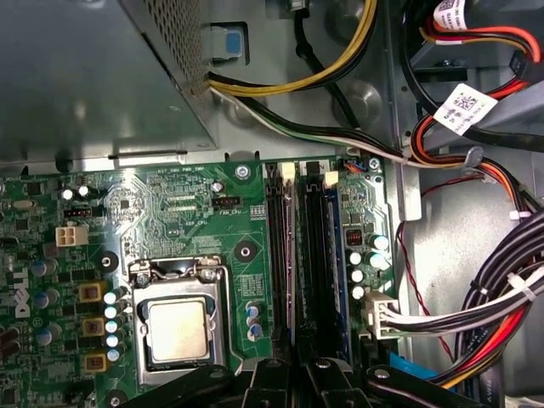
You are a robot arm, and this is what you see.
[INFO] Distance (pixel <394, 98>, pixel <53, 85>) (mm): 171
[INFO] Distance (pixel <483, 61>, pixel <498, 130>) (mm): 94
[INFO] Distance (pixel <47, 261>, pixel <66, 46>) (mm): 147
